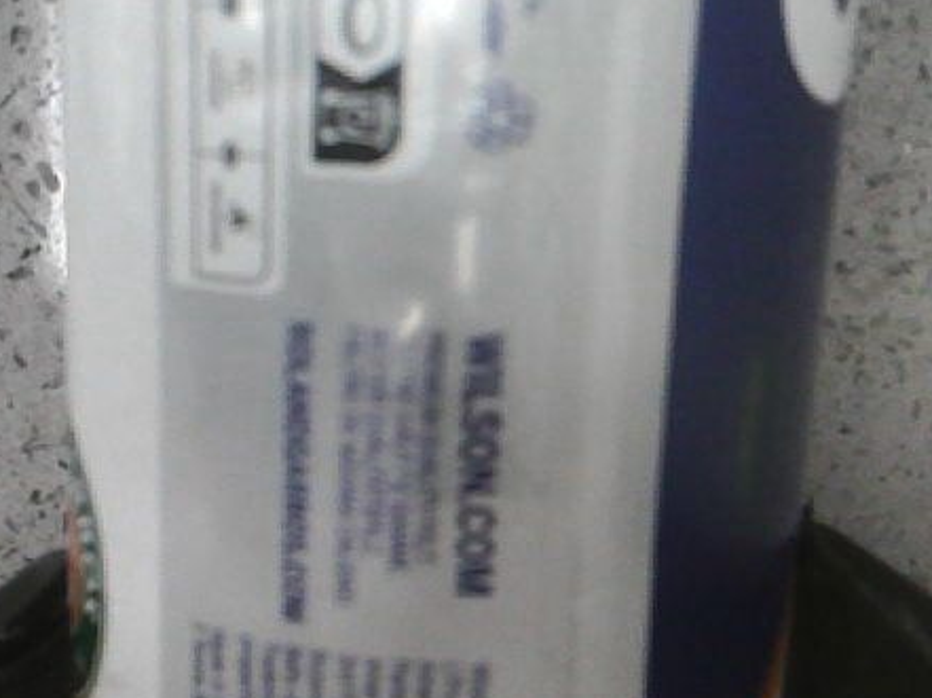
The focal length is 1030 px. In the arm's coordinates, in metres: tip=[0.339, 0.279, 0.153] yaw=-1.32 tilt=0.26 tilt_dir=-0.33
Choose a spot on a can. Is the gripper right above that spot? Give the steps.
Can: pixel (451, 134)
Going straight down, the gripper lands at: (439, 614)
Offset right in the image: about -0.006 m
Offset up in the image: about 0.051 m
Image right, in the arm's axes = (cos(yaw), sin(yaw)) = (cos(-1.32), sin(-1.32)) = (0.248, -0.969)
Image up, in the arm's axes = (-sin(yaw), cos(yaw)) = (0.969, 0.248)
Move = offset right * image right + offset up * image up = -0.006 * (0.248, -0.969) + 0.051 * (0.969, 0.248) = (0.048, 0.018) m
New position = tip + move = (0.339, 0.279) + (0.048, 0.018) = (0.387, 0.297) m
Length of the move = sqrt(0.048^2 + 0.018^2) = 0.051 m
Lined up (within 0.02 m)? 0.051 >= 0.02, so no
